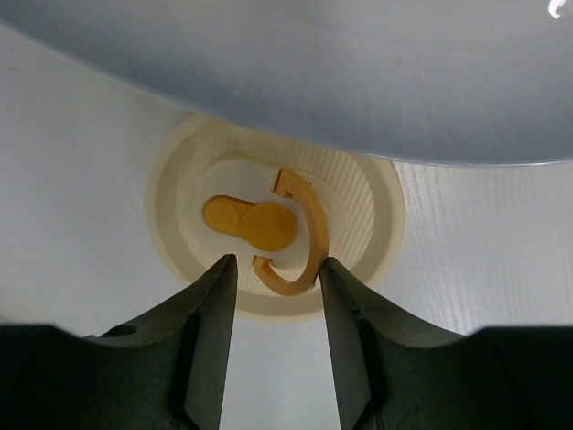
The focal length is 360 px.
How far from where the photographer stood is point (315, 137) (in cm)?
11.9

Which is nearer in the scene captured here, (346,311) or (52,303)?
(346,311)

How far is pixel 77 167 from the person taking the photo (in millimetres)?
169

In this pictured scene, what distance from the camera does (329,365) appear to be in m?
0.225

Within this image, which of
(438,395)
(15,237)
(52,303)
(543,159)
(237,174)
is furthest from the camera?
(52,303)

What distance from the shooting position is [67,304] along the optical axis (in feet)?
0.707

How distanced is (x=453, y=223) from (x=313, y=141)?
3.61 inches

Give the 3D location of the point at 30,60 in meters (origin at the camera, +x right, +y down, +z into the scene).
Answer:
(-0.106, -0.064, 0.146)

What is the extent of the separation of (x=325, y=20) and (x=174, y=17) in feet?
0.173

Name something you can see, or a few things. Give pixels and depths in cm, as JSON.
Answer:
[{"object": "lid", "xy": [266, 224], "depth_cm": 15.6}]

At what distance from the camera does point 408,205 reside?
0.547ft

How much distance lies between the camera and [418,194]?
16.3cm

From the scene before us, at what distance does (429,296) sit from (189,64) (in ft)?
0.532

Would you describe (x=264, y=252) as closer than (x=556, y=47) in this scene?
No

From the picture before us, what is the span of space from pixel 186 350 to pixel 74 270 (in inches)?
6.57

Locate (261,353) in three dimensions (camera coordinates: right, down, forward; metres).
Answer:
(-0.016, 0.087, 0.223)

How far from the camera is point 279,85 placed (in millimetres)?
126

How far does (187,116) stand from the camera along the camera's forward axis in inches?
5.60
